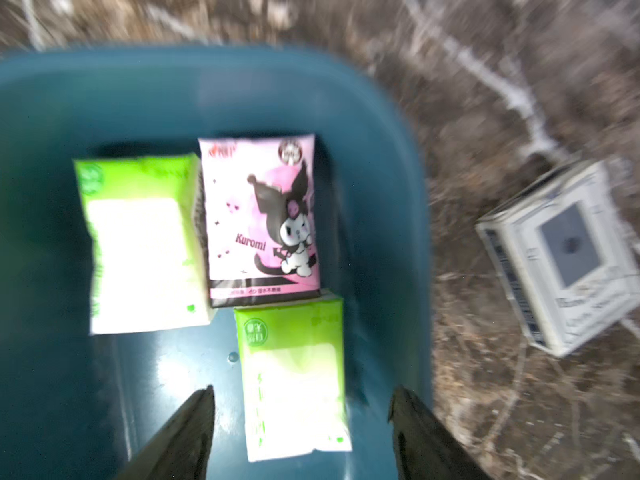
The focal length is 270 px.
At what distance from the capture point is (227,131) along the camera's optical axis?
119mm

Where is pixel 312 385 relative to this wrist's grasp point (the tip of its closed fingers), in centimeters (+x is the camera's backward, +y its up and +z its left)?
(-3.7, -1.4, -0.3)

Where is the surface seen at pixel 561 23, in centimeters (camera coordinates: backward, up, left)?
(-17.9, 12.3, -14.6)

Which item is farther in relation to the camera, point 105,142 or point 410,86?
point 410,86

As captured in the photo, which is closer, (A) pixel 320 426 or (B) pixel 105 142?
(B) pixel 105 142

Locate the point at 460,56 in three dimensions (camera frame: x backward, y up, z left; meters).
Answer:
(-0.168, 0.101, -0.082)

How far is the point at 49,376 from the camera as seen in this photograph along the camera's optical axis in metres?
0.11

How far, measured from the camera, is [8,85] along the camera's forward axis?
0.244 feet

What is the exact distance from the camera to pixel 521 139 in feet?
0.59

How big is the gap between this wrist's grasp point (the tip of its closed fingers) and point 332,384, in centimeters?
4.3

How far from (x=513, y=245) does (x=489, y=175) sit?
4.3 cm

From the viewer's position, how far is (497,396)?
18.9 cm

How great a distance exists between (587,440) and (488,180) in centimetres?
19.1

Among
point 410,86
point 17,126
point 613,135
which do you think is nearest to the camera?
point 17,126

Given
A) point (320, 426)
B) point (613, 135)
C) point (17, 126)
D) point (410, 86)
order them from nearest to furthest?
point (17, 126), point (320, 426), point (410, 86), point (613, 135)

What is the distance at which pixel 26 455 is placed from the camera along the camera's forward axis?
9.5 centimetres

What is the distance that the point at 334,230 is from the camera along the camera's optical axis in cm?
15.7

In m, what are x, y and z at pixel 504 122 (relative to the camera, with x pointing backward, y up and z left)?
(-0.176, 0.067, -0.112)

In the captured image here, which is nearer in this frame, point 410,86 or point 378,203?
point 378,203

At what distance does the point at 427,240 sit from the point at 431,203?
7.7cm

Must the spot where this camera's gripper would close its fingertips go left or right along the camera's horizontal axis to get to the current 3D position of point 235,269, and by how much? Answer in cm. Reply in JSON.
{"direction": "left", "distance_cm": 3.2}

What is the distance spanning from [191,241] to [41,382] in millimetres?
82

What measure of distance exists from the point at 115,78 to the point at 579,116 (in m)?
0.25

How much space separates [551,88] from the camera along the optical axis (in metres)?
0.18

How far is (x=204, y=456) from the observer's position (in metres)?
0.08

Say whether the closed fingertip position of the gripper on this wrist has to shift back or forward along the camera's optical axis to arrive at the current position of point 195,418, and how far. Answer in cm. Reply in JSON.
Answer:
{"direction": "back", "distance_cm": 1.9}

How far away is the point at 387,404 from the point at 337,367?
32 mm
